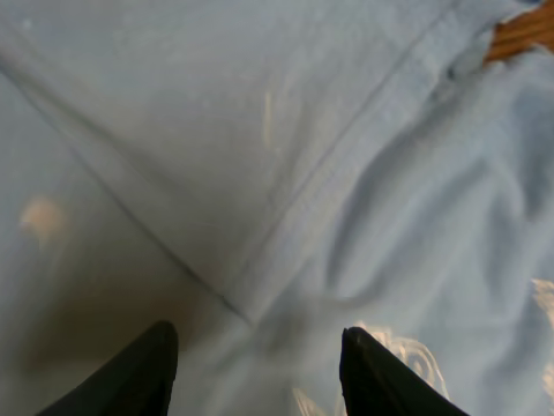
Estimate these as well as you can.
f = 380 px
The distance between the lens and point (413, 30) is 0.160 metres.
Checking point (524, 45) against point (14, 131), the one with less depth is point (14, 131).
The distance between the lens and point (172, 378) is 0.093 metres.
